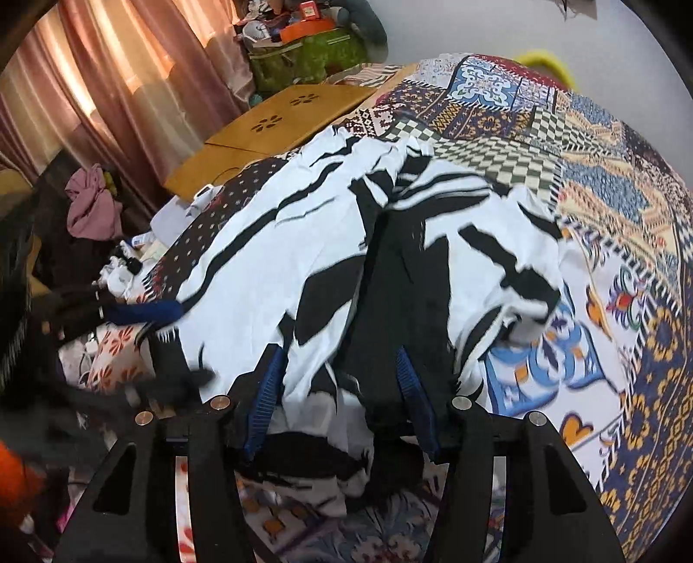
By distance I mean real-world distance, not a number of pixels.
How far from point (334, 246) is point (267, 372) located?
69 mm

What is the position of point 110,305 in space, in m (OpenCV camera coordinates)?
(-0.149, 0.012, 0.128)

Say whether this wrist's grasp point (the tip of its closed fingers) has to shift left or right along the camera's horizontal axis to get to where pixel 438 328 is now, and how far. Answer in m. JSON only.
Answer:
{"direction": "right", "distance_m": 0.041}

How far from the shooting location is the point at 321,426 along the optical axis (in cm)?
9.1

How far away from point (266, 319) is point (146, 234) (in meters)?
0.734

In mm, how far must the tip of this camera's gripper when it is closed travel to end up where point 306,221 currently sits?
101

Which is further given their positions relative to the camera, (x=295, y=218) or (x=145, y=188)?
(x=145, y=188)

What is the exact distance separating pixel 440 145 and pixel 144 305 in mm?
406

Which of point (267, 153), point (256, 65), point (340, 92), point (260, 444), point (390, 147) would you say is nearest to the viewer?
point (260, 444)

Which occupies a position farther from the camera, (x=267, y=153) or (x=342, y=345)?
(x=267, y=153)

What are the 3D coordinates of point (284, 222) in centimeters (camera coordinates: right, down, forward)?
(-4.0, -4.8, 19.3)

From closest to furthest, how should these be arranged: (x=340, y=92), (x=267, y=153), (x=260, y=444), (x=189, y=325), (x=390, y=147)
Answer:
(x=260, y=444)
(x=189, y=325)
(x=390, y=147)
(x=267, y=153)
(x=340, y=92)

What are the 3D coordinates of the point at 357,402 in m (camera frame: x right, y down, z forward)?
(0.007, 0.044, 0.095)

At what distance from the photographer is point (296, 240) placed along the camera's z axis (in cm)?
17.0

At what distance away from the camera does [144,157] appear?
103.3cm

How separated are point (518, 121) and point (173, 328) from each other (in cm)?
52.3

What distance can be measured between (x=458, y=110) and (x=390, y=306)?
452 mm

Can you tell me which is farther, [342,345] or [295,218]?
[295,218]

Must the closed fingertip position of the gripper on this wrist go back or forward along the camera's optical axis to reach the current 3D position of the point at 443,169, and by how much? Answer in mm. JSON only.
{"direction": "forward", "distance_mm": 41}

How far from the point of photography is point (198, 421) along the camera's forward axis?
0.063 metres

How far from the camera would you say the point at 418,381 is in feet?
0.278

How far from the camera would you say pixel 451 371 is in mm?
97

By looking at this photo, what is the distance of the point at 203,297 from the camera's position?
0.173 meters

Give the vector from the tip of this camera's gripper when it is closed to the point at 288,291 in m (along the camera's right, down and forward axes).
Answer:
(-0.028, -0.034, 0.012)

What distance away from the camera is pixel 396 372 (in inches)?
4.02

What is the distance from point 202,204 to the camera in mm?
380

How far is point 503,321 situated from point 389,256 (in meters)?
0.063
